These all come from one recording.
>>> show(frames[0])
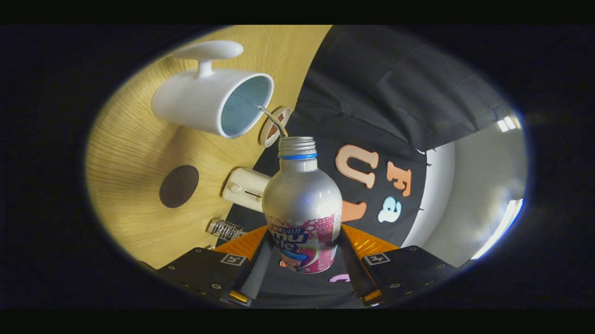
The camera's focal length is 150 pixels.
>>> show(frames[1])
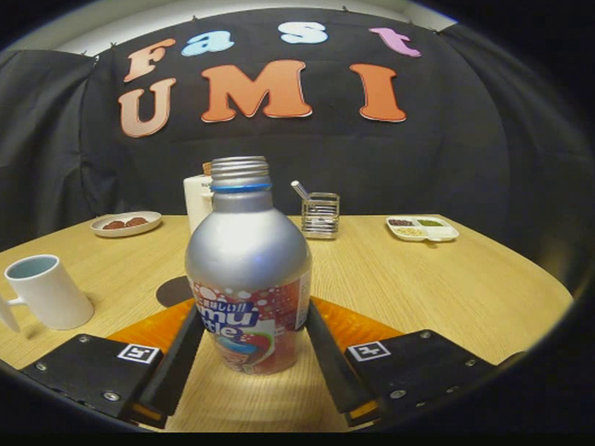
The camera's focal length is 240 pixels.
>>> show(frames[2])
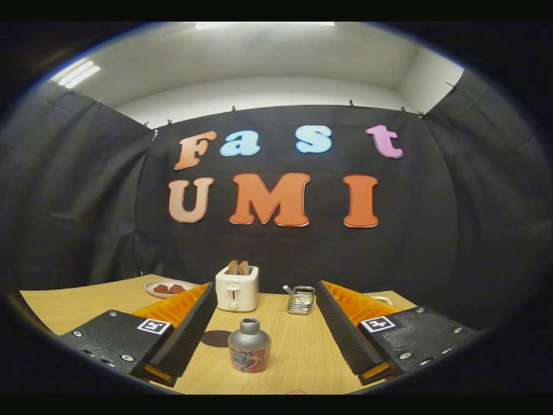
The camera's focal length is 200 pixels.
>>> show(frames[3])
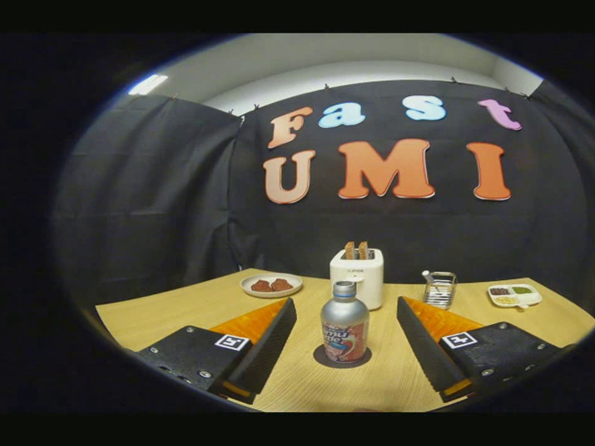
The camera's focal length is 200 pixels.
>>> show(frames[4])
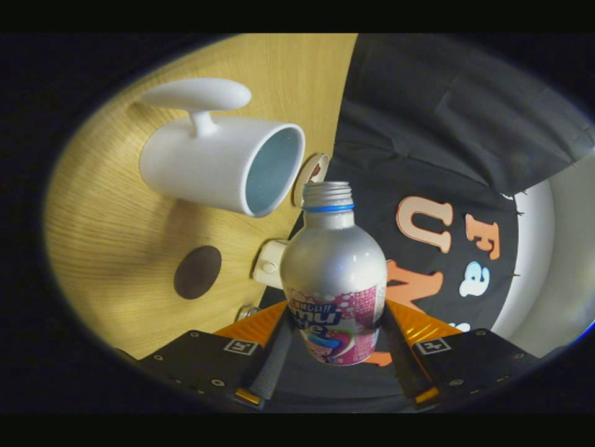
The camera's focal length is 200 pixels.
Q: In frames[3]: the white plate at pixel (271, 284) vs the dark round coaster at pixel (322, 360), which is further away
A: The white plate
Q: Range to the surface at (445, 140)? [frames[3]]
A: 58.6 cm
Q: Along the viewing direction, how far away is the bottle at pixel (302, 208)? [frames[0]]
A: 9.9 cm
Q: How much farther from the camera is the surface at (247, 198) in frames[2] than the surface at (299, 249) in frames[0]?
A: 86.6 cm
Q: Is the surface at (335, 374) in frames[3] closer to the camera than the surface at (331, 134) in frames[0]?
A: Yes
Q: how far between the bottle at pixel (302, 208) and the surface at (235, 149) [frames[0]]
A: 33.4 cm
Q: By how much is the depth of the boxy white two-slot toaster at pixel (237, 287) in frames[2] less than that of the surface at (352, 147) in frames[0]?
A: 35.0 cm
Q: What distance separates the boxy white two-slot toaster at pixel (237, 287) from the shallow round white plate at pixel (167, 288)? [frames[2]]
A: 40.3 cm
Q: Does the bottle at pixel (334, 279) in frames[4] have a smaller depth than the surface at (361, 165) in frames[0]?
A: Yes
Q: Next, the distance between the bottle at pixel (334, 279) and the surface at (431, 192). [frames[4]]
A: 93.5 cm
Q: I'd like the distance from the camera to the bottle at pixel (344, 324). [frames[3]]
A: 24.0 cm
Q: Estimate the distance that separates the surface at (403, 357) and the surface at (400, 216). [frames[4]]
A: 83.5 cm
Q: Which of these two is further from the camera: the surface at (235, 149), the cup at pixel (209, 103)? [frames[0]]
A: The surface at (235, 149)
